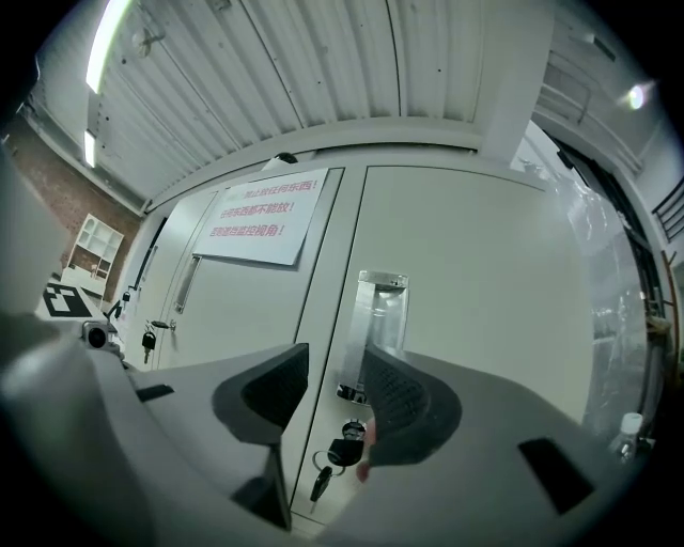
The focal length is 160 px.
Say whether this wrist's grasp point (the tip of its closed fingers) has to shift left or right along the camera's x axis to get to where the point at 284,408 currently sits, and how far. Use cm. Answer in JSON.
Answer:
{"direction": "left", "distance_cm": 2.2}

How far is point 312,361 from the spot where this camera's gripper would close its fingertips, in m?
0.033

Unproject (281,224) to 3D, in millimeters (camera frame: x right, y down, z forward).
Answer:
(-72, -55, 187)

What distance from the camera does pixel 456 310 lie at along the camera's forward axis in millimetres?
111

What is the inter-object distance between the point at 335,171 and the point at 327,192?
0.143 feet

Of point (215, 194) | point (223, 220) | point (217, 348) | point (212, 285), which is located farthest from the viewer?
point (215, 194)

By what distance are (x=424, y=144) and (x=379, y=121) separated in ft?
1.102

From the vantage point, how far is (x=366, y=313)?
12.6cm

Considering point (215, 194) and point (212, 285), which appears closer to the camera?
point (212, 285)

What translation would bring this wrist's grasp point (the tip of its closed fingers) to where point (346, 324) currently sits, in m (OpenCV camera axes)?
(0.012, -0.008, 0.022)

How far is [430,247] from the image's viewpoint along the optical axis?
135 millimetres

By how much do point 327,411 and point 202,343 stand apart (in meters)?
0.171

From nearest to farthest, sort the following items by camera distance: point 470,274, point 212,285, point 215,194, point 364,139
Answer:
point 470,274
point 212,285
point 215,194
point 364,139

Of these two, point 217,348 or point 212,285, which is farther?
point 212,285

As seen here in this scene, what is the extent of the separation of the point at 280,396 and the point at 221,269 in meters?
0.190

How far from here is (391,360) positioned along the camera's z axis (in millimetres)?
75

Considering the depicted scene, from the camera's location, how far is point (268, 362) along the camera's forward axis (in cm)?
6.6

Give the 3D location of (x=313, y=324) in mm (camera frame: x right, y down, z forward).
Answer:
(-23, 47, 134)

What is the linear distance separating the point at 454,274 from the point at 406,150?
110.7 cm

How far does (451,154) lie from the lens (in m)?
0.758

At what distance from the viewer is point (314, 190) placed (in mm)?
196

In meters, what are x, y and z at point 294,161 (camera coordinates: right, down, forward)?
(-0.106, -0.248, 0.324)

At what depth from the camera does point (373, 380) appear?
86 millimetres

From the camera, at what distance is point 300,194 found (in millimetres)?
200

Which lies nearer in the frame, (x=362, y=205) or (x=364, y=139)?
(x=362, y=205)

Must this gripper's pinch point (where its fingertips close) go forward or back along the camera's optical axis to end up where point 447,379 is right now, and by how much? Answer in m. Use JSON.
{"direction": "back", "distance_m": 0.055}

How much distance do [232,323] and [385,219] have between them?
198mm
